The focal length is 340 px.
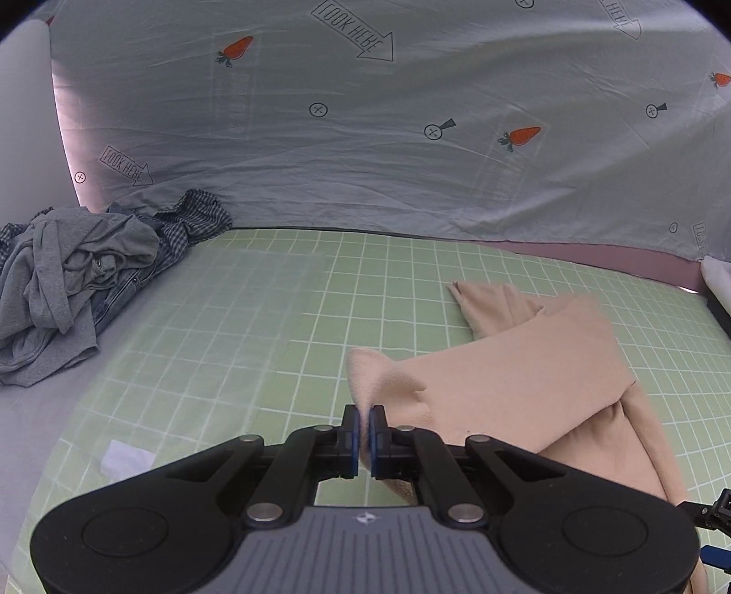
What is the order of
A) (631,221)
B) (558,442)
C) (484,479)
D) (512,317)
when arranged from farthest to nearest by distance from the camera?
(631,221) → (512,317) → (558,442) → (484,479)

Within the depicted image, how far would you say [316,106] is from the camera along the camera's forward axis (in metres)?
0.46

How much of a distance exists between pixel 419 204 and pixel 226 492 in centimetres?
56.0

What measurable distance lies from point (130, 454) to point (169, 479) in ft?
0.87

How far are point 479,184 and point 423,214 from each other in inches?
4.36

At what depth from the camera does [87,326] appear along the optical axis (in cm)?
34.0

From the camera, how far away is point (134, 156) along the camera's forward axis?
497 millimetres

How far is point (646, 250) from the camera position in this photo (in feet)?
1.73

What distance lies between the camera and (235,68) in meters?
0.39

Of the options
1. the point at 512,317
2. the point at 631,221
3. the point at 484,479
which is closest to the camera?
the point at 484,479

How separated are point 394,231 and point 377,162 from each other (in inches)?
4.82

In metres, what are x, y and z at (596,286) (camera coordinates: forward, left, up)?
(0.496, -0.409, 0.082)

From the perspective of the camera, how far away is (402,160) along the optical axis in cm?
50.8

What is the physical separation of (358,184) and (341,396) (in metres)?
0.39

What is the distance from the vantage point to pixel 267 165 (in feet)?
1.76

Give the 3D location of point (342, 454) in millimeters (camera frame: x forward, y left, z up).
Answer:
(98, 7, -37)

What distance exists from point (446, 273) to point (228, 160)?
438mm

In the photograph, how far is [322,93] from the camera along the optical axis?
1.445 ft

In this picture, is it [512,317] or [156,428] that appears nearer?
[156,428]

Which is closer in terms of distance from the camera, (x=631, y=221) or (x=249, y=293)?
(x=249, y=293)

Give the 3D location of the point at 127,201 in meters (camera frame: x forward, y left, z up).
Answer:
(0.557, 0.504, 0.278)

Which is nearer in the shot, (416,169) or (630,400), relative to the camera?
(630,400)

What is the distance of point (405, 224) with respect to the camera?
55.9cm
